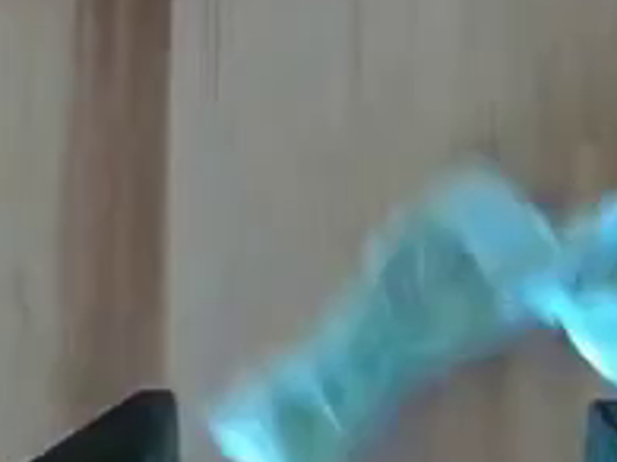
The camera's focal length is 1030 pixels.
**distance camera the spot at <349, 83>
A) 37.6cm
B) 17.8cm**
B)

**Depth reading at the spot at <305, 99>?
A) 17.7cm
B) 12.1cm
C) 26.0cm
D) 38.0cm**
A)

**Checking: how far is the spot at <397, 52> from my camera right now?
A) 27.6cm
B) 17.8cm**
B)

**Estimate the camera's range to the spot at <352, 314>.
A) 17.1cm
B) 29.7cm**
A)

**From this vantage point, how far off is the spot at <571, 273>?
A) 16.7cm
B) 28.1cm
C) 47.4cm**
A)

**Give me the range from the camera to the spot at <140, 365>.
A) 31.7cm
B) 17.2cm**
B)

